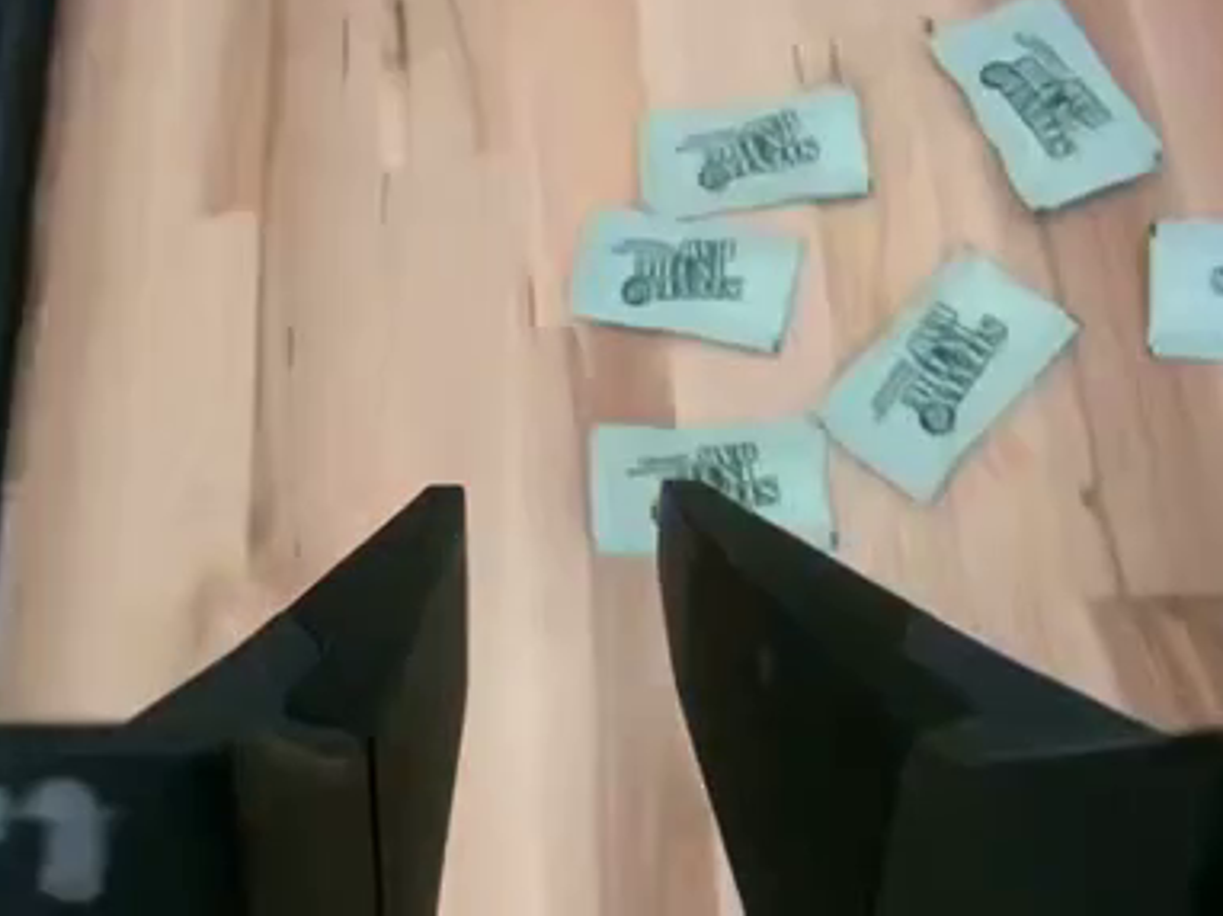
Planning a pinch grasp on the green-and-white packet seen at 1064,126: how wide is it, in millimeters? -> 35
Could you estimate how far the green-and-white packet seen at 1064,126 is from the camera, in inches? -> 10.7
